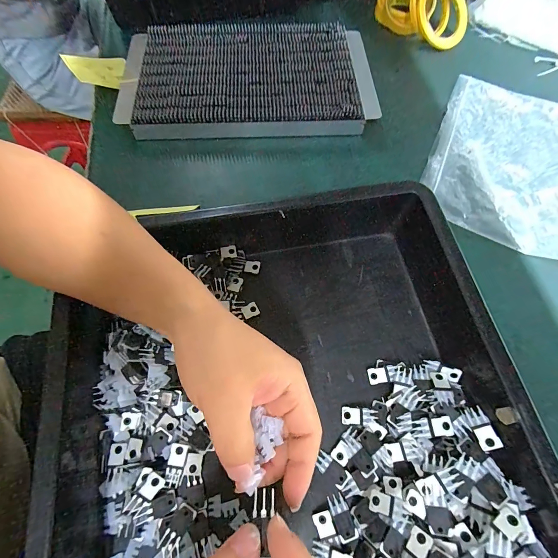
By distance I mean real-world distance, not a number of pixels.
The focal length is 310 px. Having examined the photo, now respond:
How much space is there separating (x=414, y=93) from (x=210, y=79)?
0.335 m

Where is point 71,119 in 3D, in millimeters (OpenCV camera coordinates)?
(-552, -423, 826)

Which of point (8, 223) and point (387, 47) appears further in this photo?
point (387, 47)

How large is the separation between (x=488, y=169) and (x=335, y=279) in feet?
0.959

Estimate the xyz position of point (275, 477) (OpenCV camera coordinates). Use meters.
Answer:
(-0.002, 0.129, 0.195)

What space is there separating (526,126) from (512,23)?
1.034 ft

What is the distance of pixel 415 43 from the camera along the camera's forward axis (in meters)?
0.591

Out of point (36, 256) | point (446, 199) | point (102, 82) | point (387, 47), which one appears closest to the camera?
point (36, 256)

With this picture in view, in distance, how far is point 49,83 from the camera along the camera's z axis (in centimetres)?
73.1

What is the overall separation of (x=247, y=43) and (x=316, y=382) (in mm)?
535

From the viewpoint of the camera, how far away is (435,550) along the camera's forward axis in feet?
0.714

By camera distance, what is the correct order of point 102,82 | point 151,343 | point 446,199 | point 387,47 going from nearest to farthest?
1. point 151,343
2. point 446,199
3. point 102,82
4. point 387,47

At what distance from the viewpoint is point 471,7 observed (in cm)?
61.1

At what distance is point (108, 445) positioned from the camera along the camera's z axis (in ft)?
0.882

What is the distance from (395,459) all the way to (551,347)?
23.5 centimetres

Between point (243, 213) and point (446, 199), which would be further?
point (446, 199)

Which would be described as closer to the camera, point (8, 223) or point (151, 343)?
point (8, 223)

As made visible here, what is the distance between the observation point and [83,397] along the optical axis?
0.278 meters

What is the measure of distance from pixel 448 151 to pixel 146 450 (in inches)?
20.39

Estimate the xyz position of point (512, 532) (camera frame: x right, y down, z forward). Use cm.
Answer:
(16.4, 17.8, 21.0)

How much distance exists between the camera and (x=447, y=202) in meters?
0.403

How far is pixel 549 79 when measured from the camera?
1.812 ft

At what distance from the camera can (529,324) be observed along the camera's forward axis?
352 mm
